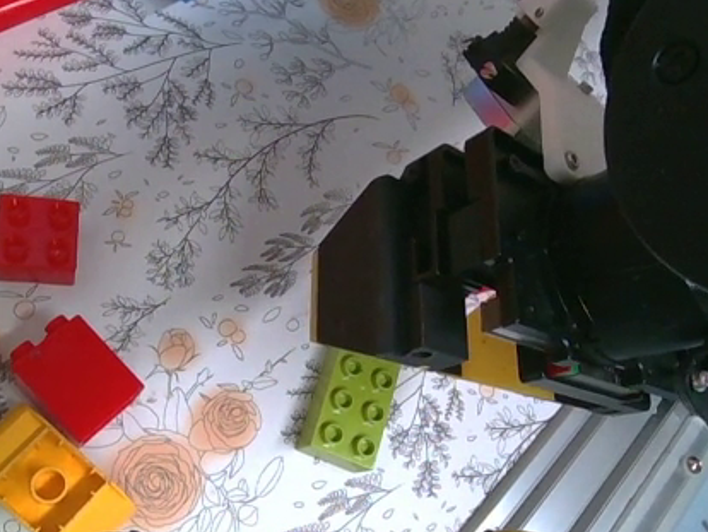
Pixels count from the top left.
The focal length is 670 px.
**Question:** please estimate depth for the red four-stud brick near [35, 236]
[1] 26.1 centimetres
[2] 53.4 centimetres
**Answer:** 1

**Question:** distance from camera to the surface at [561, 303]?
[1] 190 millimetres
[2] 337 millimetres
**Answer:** 1

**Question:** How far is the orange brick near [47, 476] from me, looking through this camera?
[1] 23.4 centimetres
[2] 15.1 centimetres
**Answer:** 1

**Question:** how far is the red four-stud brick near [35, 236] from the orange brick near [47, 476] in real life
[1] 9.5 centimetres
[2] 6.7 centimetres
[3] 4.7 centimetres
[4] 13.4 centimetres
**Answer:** 1

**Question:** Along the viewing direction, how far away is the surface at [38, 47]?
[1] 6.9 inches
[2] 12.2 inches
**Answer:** 2

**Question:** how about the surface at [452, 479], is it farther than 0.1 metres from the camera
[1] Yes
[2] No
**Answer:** 1

